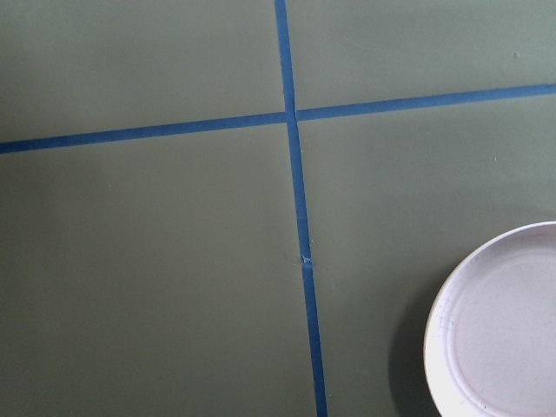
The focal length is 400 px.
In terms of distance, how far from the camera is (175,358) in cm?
38.1

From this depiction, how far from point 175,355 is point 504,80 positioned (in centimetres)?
39.4

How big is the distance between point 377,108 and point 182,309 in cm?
25.8

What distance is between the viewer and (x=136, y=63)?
36.6cm

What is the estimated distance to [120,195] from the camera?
373mm

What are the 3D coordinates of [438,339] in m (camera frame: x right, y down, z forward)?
(0.142, 0.114, 0.359)

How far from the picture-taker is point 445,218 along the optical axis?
37.2 centimetres

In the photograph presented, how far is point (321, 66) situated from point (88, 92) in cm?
21.3

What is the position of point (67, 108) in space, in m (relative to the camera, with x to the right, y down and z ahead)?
(-0.193, -0.094, 0.369)

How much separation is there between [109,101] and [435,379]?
0.381 meters

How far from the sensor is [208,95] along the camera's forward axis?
36.7 cm

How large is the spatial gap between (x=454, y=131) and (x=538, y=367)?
9.00 inches

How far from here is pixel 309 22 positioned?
363 millimetres

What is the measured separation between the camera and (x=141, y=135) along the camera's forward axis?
1.213 feet

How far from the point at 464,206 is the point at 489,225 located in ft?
0.097

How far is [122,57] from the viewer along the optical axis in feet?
1.200

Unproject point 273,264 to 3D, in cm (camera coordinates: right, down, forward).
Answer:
(-0.5, 5.0, 37.5)

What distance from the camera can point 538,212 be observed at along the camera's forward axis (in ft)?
1.217
